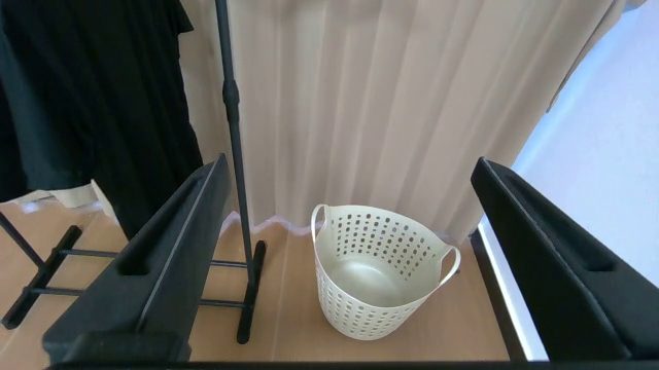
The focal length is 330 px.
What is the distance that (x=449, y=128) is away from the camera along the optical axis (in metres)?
1.18

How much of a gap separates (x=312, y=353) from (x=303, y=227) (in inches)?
20.19

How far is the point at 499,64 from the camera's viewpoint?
0.96m

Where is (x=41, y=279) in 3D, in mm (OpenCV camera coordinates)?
(-953, 315, 1097)

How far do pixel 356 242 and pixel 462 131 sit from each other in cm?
57.0

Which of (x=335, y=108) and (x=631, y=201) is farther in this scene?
(x=335, y=108)

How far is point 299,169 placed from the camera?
4.223ft

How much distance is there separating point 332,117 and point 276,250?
57.1 centimetres

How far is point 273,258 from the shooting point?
1.29 meters

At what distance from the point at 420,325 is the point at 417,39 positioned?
951mm

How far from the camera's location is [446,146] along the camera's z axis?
1.24m

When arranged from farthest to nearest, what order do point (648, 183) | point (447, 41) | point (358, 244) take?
1. point (358, 244)
2. point (447, 41)
3. point (648, 183)

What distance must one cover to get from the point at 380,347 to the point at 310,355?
0.24m

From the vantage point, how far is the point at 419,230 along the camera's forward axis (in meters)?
1.13

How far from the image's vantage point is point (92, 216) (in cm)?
131.3

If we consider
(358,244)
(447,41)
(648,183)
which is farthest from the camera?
(358,244)

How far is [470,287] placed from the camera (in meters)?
1.31

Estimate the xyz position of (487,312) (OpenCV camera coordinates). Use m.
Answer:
(0.615, 0.484, 1.241)

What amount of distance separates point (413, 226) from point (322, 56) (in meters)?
0.64

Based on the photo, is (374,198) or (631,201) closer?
(631,201)

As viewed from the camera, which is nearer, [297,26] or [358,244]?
[297,26]

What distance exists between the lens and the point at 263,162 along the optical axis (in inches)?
48.88

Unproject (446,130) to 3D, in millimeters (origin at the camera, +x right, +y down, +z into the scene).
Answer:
(438, -202, 1195)
